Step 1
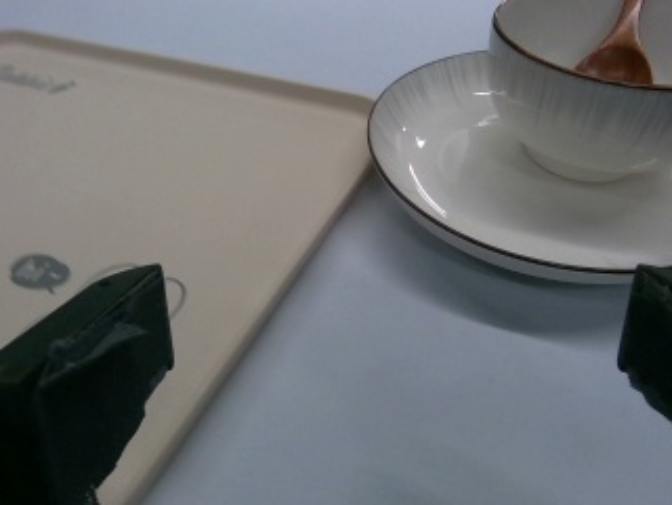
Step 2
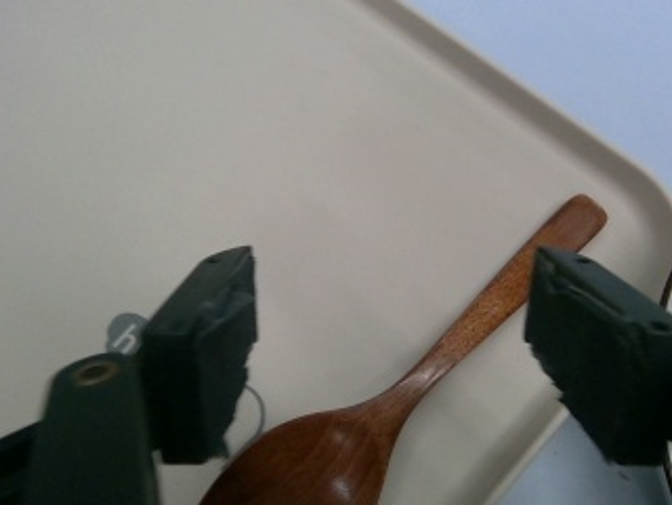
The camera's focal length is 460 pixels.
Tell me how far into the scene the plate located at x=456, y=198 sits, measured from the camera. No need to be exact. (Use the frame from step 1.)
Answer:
It's roughly 22 cm from the lens.
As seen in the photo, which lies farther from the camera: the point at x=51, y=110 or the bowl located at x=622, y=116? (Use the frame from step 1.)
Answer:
The farther one is the point at x=51, y=110.
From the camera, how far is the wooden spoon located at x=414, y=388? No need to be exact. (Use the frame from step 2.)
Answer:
The camera is 15 cm from the wooden spoon located at x=414, y=388.
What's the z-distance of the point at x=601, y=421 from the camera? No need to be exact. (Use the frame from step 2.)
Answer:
The depth is 7 cm.
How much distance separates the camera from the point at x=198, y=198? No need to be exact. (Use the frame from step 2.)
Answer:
Maybe 19 cm.
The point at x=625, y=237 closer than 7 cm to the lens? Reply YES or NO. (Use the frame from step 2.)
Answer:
NO.
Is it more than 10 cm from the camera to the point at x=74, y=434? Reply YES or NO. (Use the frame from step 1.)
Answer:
NO.
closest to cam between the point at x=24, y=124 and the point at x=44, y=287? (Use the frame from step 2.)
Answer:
The point at x=44, y=287 sits closer.
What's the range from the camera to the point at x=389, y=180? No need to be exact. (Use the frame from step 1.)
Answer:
It's 20 cm away.
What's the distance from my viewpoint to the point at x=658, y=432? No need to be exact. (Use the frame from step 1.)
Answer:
I'd estimate 15 cm.
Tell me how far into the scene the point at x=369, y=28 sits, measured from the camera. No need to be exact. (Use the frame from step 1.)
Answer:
Around 39 cm.
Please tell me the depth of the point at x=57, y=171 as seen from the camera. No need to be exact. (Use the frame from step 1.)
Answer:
Somewhere near 27 cm.
